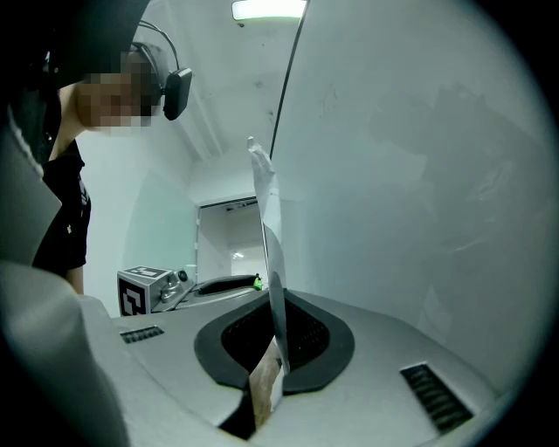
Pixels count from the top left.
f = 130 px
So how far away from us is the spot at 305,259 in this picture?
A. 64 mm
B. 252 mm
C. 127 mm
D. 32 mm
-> B. 252 mm
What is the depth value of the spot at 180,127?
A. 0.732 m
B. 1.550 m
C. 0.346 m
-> B. 1.550 m
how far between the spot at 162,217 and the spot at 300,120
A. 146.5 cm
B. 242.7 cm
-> A. 146.5 cm
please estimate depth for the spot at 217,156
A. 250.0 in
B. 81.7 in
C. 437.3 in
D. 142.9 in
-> B. 81.7 in
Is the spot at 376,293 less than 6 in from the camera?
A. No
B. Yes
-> B. Yes
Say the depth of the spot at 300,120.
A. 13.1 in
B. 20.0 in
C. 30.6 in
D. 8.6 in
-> D. 8.6 in
